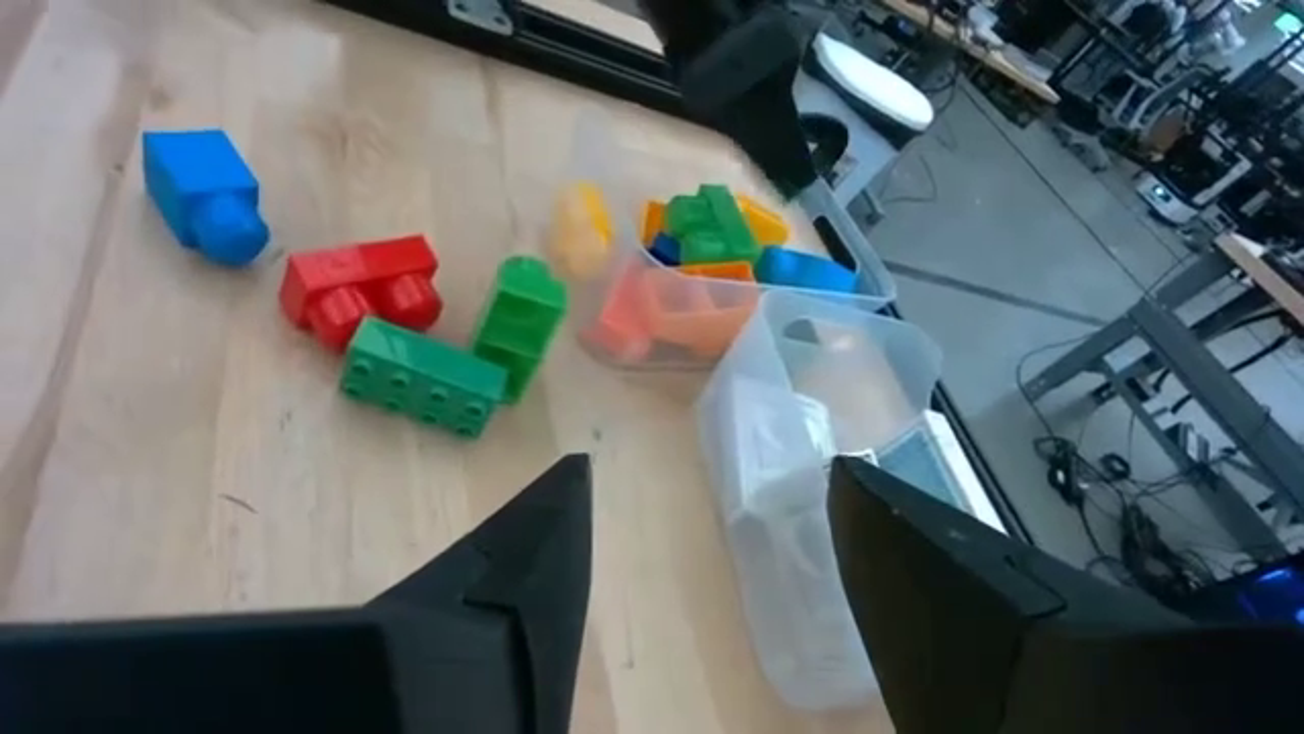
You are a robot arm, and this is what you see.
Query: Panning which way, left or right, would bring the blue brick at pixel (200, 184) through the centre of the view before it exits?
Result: left
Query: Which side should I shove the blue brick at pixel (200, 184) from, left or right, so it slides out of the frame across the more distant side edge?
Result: left
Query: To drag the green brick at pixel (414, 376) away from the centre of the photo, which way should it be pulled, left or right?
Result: left
